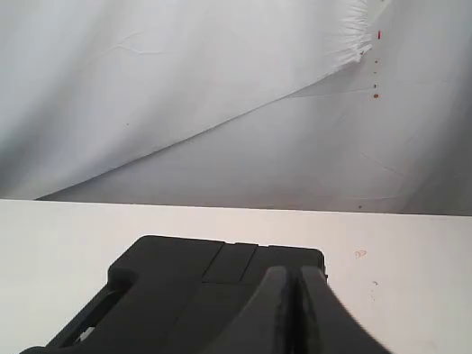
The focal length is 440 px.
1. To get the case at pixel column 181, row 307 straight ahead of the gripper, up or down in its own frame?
Shift down.
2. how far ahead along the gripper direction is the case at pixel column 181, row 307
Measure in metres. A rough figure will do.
I'd say 0.23m.
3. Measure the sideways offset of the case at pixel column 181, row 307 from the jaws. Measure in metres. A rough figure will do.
For the case at pixel column 181, row 307: 0.09m left.
